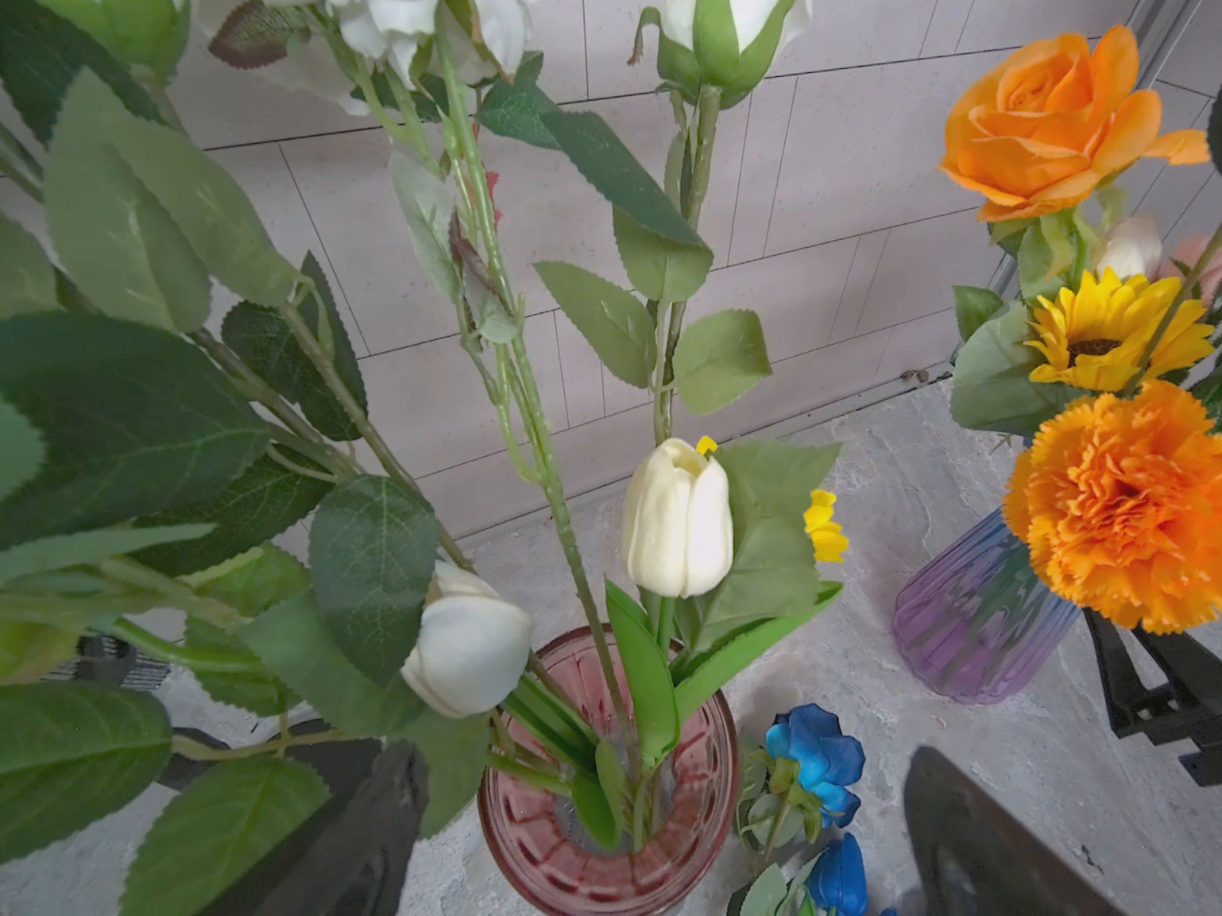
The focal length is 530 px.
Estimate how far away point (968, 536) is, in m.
0.38
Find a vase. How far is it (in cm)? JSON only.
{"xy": [979, 623], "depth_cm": 36.8}
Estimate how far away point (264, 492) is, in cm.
14.3
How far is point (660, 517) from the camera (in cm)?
15.2
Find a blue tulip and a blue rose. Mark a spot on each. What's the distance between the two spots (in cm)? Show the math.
Blue tulip: at (836, 884), depth ≈ 33.2 cm
Blue rose: at (809, 739), depth ≈ 35.3 cm
Gap across the image ≈ 7.5 cm
Depth gap = 35.3 - 33.2 = 2.1 cm
Straight-line distance = √(gap across the image² + depth gap²) = √(7.5² + 2.1²) = 7.8 cm
